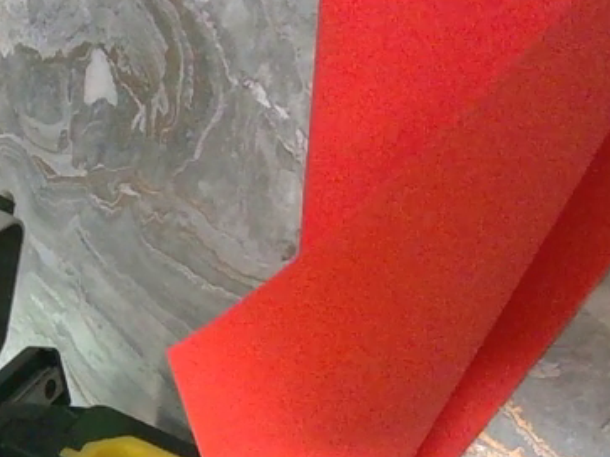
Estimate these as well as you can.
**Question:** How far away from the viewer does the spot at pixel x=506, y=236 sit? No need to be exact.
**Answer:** 10 centimeters

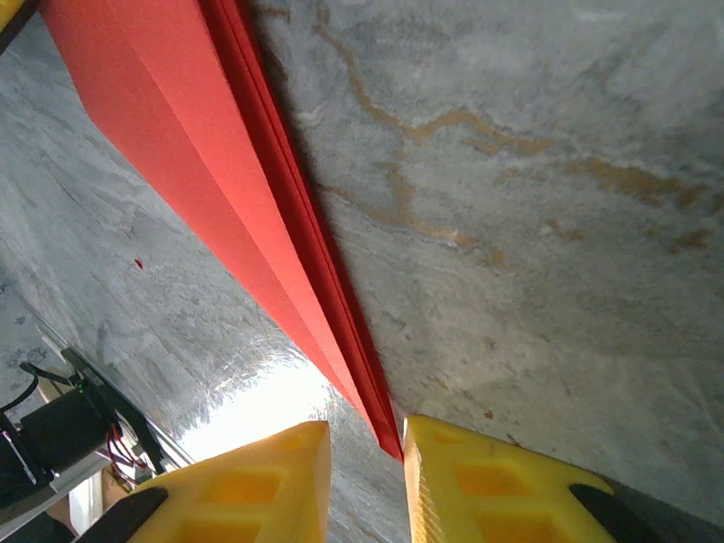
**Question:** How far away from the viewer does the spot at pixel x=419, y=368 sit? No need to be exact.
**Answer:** 8 centimeters

